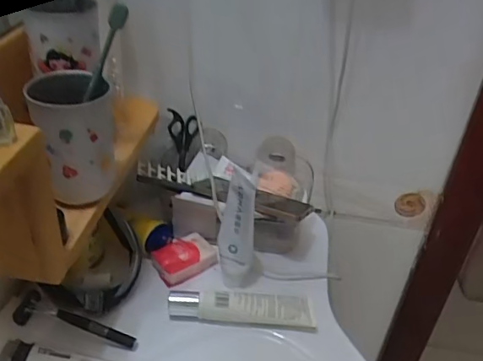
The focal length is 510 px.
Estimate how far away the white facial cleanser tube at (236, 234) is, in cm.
64.0
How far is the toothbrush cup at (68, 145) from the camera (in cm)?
49.8
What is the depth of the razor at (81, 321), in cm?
59.0
